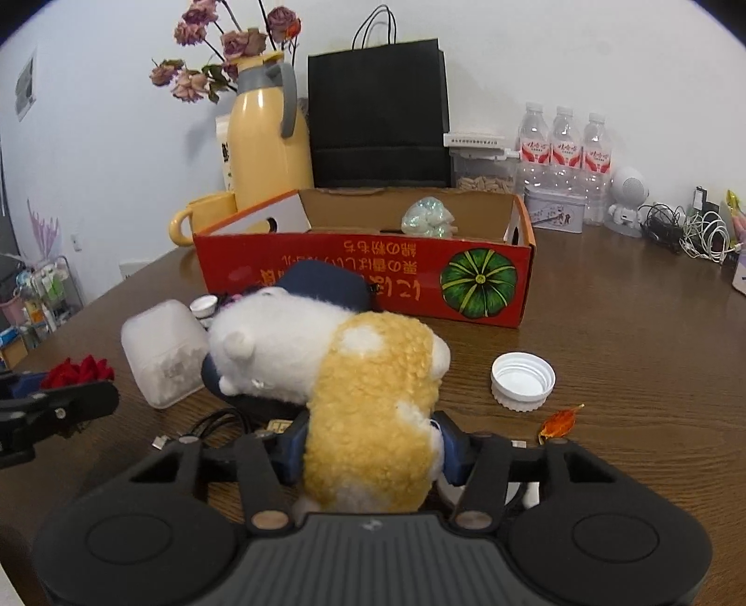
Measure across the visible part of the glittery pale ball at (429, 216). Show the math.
True size ~ 6.2 cm
Opposite edges: (403, 215), (454, 218)
Apparent size = sqrt((454 - 403)**2 + (218 - 215)**2) = 51 px
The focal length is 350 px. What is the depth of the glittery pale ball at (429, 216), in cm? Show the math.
Distance from the camera = focal length * true size / apparent size = 350 * 6.2 / 51 = 42.5 cm
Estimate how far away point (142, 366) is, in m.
0.19
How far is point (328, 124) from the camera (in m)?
0.55
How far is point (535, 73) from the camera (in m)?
0.47
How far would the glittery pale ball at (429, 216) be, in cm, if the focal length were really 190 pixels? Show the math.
Distance from the camera = focal length * true size / apparent size = 190 * 6.2 / 51 = 23.1 cm
